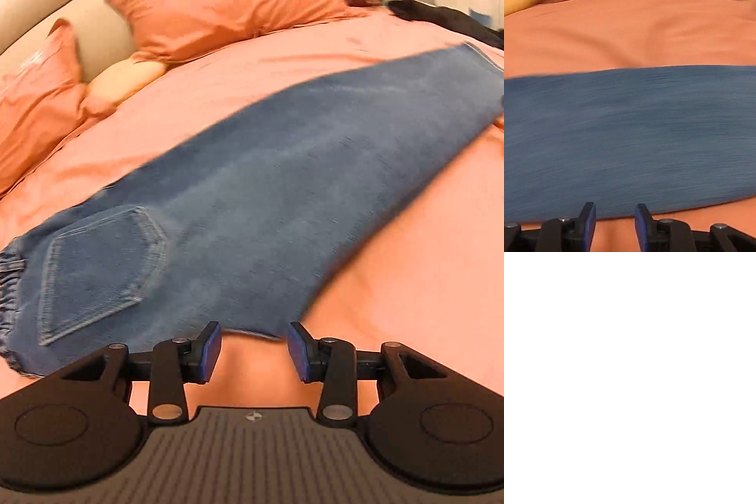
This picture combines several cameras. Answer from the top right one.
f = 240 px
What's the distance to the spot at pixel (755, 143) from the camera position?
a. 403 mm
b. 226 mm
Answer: b
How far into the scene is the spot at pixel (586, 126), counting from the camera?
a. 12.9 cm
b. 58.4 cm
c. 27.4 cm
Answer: c
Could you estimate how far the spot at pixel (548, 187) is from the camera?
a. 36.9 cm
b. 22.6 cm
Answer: b
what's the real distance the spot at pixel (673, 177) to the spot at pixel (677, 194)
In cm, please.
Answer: 1.8 cm.
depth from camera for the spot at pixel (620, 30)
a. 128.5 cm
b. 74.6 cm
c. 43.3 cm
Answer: c
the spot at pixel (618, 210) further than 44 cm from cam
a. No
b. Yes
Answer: a
